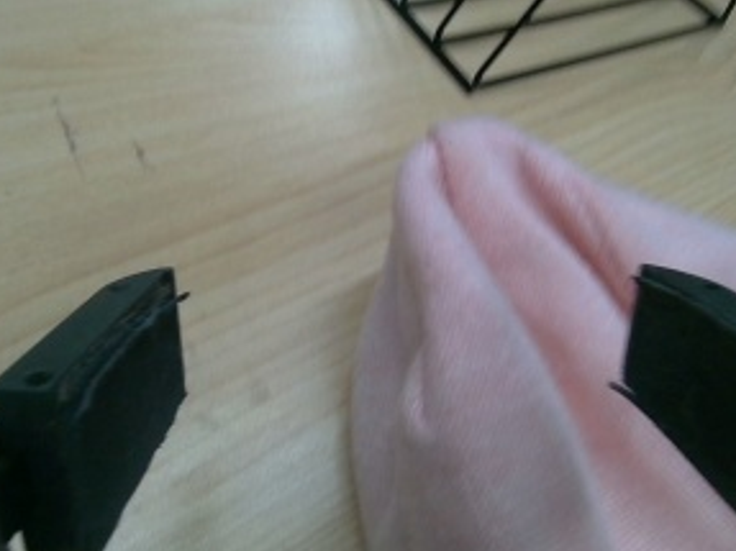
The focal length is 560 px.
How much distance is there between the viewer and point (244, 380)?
0.532 feet

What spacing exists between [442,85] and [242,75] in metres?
0.089

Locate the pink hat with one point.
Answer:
(519,380)

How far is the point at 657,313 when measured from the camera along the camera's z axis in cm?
9.0

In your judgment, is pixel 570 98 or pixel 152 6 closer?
pixel 152 6

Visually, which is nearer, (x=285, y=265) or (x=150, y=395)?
(x=150, y=395)

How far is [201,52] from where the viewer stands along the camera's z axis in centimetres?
23.2

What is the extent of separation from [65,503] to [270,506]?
0.089m

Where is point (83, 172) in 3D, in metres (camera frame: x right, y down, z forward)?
(-0.099, -0.036, 0.188)

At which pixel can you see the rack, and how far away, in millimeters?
[557,16], 304 millimeters

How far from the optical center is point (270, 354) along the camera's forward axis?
0.168 meters

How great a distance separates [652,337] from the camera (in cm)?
9.2

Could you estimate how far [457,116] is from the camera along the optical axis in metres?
0.243

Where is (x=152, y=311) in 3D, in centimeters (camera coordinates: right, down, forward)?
(-3.3, 0.5, 8.3)

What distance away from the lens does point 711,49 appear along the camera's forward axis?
1.040ft

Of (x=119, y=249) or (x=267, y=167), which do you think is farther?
(x=267, y=167)

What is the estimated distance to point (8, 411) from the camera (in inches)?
2.39

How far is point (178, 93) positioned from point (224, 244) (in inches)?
2.97
